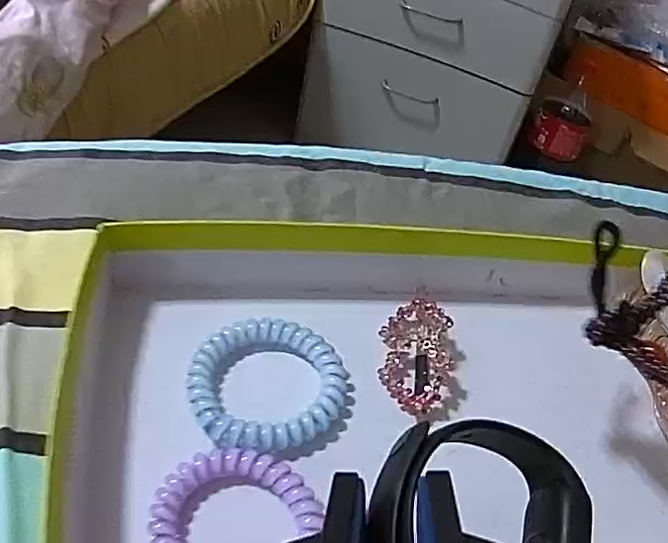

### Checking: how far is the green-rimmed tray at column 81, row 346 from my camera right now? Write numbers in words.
Seven inches.

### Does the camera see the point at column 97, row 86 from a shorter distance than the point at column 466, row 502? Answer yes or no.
No.

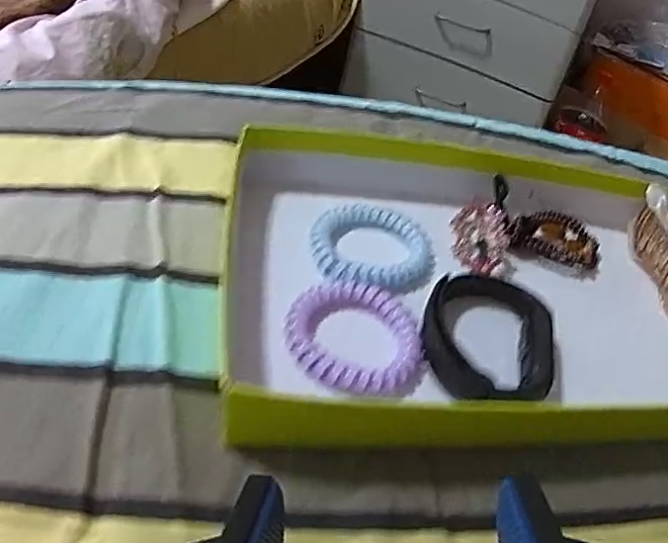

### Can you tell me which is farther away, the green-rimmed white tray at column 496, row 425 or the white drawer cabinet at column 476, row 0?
The white drawer cabinet.

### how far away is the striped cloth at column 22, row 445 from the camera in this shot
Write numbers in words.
Seven inches.

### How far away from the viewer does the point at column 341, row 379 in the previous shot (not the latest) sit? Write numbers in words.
Eight inches.

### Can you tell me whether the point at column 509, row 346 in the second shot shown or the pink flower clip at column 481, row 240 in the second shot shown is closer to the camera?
The point at column 509, row 346 in the second shot shown.

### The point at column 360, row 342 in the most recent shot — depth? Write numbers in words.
Nine inches.

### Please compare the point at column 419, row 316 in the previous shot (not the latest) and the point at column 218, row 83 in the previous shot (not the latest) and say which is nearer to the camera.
The point at column 419, row 316 in the previous shot (not the latest).

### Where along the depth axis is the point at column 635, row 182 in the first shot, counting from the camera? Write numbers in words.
Forty-four inches.

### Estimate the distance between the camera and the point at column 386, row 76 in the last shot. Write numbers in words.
Forty-three inches.

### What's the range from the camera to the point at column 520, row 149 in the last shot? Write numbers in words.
Fifteen inches.

